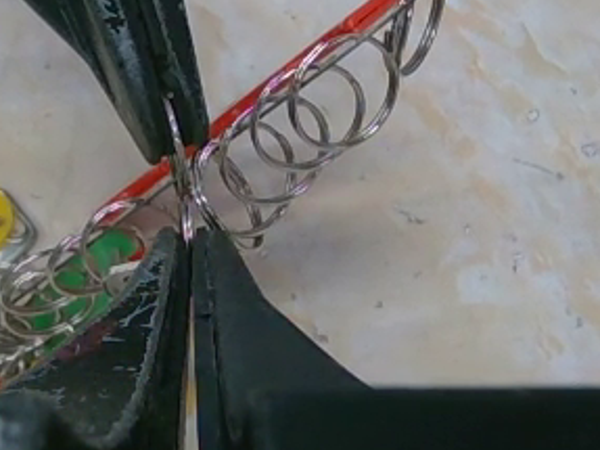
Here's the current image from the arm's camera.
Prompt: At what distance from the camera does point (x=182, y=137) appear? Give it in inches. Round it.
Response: ~6 in

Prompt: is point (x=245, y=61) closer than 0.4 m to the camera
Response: yes

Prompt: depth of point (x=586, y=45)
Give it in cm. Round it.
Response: ~33 cm

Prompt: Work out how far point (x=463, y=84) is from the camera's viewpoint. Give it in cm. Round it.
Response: ~31 cm

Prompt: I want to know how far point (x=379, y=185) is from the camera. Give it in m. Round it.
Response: ~0.28 m

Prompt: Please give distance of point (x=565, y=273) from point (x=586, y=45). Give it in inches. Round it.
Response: ~4 in

